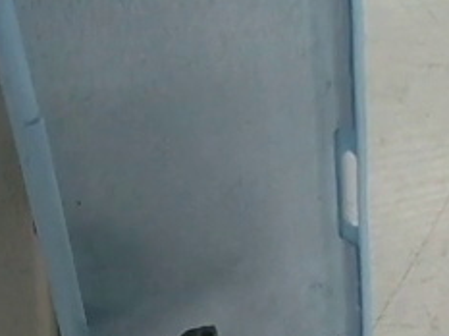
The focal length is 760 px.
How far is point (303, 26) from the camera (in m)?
0.172
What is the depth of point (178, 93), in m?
0.164
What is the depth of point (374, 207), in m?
0.198
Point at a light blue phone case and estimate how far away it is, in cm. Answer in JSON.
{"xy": [180, 55], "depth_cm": 16.1}
